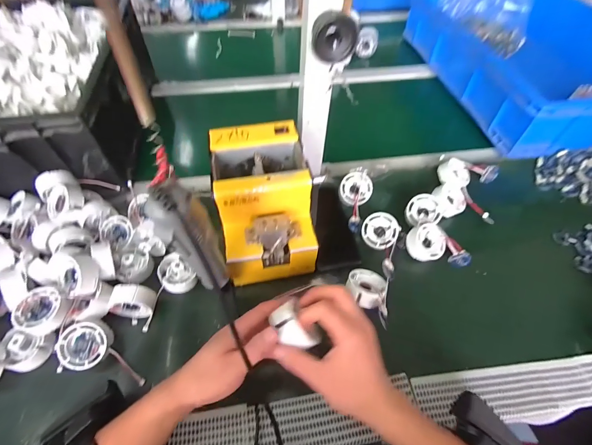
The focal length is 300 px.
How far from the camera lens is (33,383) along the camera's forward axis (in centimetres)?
37.4

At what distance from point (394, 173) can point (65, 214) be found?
1.818 feet

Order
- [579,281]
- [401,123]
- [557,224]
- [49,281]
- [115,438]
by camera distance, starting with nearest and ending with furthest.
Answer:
1. [115,438]
2. [49,281]
3. [579,281]
4. [557,224]
5. [401,123]

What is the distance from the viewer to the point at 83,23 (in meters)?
0.58

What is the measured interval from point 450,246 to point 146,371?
1.518 ft

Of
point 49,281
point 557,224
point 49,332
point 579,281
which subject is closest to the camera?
point 49,332

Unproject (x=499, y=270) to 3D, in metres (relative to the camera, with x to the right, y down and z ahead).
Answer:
(0.316, 0.075, 0.472)

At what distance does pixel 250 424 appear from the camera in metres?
0.35

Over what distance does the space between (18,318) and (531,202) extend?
0.81 meters

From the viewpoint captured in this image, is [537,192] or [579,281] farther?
[537,192]

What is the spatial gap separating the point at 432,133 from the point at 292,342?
0.76 m

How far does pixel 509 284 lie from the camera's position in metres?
0.46

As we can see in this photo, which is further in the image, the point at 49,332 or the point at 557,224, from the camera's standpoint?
the point at 557,224

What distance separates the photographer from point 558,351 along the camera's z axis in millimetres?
413

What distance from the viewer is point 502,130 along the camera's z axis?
616mm

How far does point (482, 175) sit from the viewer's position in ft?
1.84

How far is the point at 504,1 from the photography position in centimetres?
79.8

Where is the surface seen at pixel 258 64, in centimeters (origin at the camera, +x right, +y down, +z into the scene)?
(-12.6, -52.1, 101.8)

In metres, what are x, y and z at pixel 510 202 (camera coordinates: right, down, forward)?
(0.386, -0.034, 0.550)

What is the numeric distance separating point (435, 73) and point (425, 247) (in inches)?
22.14

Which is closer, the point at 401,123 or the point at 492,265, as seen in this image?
the point at 492,265

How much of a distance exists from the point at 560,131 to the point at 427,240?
366mm

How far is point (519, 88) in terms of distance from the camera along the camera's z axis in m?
0.56
